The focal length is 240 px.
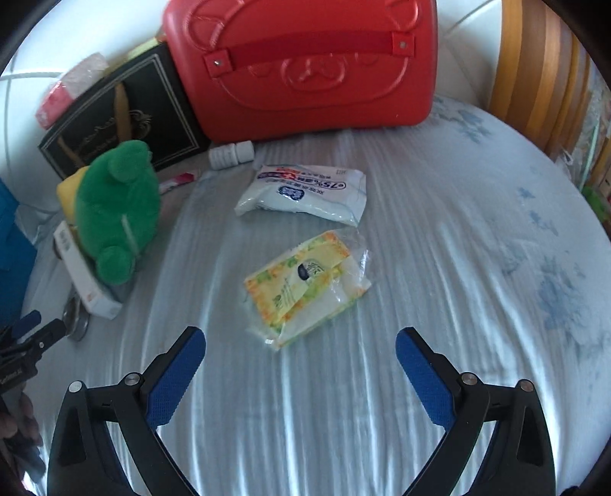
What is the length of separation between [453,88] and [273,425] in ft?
2.16

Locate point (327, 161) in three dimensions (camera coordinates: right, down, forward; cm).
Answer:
(2.8, -10.2, 22.8)

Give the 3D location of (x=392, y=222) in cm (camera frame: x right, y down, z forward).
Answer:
(7.5, -3.0, 17.9)

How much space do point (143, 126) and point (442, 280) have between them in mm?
375

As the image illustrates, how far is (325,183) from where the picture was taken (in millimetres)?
188

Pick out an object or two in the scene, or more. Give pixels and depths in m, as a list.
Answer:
- small white bottle (231, 154): 0.239 m
- yellow tissue packet (305, 282): 0.148 m
- white wipes pack (305, 190): 0.180 m

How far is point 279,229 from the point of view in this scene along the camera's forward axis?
189 mm

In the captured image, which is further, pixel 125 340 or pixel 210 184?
pixel 210 184

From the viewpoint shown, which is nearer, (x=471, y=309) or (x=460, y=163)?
(x=471, y=309)

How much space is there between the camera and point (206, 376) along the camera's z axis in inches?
5.42

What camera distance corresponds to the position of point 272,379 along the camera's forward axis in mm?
134

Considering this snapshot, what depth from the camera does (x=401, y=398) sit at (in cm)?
11.5

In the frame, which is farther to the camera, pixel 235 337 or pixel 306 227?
pixel 306 227

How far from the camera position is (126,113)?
0.19 metres

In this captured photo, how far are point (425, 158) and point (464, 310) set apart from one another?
0.569 feet

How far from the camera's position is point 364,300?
15.2 centimetres

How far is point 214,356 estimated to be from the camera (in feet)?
0.47

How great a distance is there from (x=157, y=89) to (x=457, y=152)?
379 mm
